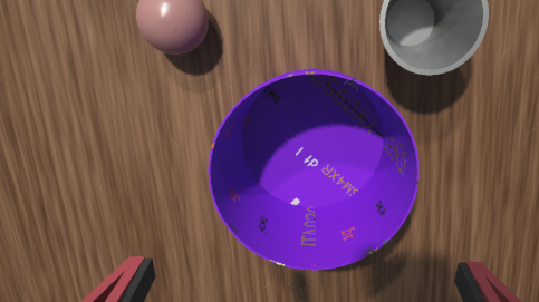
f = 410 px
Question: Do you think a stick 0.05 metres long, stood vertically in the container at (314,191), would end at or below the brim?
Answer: Yes.

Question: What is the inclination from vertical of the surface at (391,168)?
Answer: 6 degrees.

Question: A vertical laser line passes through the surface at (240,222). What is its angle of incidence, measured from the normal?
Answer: 87 degrees.

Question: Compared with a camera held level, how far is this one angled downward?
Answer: 72 degrees.

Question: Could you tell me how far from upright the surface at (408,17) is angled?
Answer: 90 degrees.

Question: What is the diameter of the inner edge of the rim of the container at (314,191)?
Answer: 0.11 metres.

